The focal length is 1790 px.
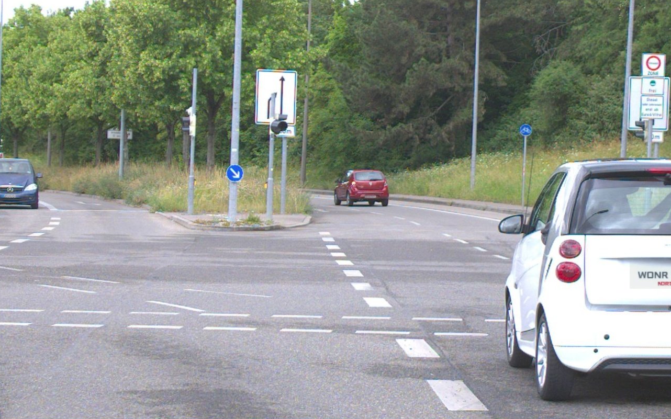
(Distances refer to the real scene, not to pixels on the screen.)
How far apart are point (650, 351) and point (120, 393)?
11.0ft

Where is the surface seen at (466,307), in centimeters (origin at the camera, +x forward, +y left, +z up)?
(1953, -143, -106)

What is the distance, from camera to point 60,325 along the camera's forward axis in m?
16.4

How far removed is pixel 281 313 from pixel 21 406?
7514 mm

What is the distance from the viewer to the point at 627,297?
10814 millimetres

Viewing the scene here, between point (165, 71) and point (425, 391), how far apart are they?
49.3m

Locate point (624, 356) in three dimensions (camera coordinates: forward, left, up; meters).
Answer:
(10.73, -1.72, -0.87)

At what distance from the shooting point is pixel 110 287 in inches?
876

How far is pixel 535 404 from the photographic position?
37.5 ft

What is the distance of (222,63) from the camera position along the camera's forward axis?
6076cm

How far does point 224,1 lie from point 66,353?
49290 mm

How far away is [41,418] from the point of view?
10496mm

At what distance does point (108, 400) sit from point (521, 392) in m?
2.74

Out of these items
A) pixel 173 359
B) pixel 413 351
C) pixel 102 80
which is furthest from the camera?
pixel 102 80

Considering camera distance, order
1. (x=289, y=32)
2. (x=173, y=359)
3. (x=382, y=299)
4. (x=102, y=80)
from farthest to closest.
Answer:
(x=102, y=80), (x=289, y=32), (x=382, y=299), (x=173, y=359)

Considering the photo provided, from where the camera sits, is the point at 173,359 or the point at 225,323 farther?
the point at 225,323

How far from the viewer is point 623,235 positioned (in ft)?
35.6

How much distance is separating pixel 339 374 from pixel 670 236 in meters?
2.77

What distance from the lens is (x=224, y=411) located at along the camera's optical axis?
11036mm

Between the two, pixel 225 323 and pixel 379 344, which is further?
pixel 225 323

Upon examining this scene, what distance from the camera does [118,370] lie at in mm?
12740

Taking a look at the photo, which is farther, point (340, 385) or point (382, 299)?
point (382, 299)

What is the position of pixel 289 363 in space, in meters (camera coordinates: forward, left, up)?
(13.53, 0.34, -1.15)
